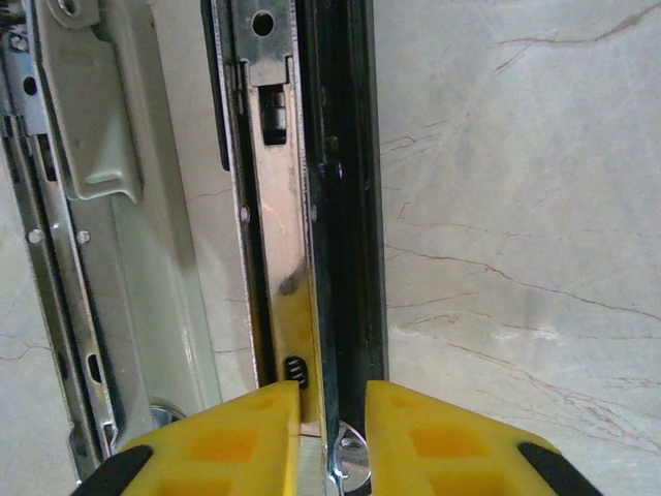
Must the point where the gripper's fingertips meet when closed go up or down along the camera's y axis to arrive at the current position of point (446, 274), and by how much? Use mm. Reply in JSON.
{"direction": "up", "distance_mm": 29}

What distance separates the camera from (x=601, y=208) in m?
0.090

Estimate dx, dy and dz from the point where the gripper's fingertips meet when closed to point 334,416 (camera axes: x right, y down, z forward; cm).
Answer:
(0.1, 0.5, 0.4)

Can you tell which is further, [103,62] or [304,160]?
[103,62]

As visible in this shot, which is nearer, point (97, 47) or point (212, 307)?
point (97, 47)

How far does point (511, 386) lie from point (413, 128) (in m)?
0.073

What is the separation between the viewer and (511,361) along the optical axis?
10.6cm

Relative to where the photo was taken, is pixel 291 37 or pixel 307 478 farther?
pixel 307 478

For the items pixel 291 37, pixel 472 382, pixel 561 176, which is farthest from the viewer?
pixel 472 382

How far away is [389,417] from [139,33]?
4.26 inches

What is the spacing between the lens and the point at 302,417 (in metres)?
0.092

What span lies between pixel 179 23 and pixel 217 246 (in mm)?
60

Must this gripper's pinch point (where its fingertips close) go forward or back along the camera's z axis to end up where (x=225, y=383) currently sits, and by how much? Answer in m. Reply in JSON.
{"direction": "forward", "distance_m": 0.042}

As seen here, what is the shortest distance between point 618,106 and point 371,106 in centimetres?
5.1

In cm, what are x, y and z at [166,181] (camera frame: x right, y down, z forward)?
(-4.5, -1.9, 11.4)

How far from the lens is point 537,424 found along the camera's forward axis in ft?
0.358

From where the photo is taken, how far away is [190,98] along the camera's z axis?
0.354 ft

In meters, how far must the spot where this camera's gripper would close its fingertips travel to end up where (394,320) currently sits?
0.030

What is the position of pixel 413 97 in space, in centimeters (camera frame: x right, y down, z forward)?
(2.0, -3.5, 9.3)

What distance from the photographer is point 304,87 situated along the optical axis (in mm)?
73

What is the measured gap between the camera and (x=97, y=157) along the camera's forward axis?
0.314 feet

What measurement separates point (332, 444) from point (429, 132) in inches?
3.03

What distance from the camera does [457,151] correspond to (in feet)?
0.310

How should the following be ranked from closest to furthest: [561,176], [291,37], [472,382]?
[291,37]
[561,176]
[472,382]

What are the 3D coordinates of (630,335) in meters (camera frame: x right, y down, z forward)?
(0.073, 0.021, 0.096)

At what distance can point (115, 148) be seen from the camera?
0.329 ft

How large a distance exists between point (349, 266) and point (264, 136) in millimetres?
35
